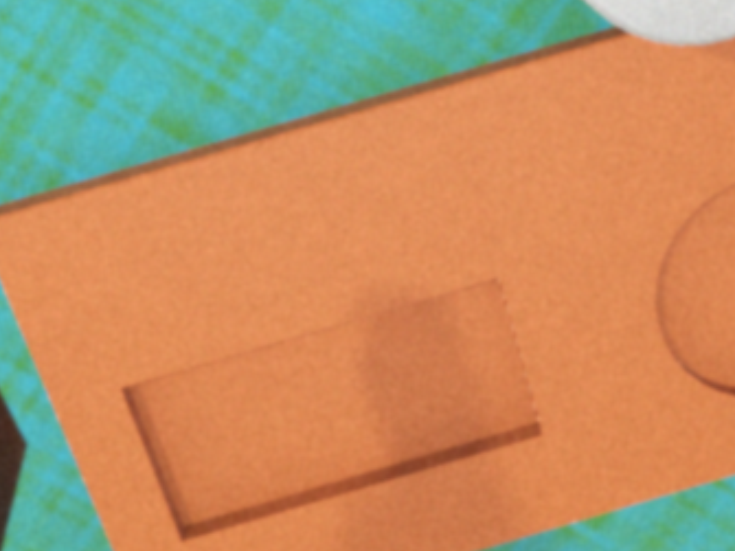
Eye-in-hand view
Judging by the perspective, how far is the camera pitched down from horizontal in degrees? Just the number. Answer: 68
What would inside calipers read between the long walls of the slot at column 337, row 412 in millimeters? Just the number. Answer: 36
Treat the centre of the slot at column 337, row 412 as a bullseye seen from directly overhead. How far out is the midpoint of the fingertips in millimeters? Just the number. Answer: 59
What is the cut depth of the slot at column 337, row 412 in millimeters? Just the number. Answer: 6
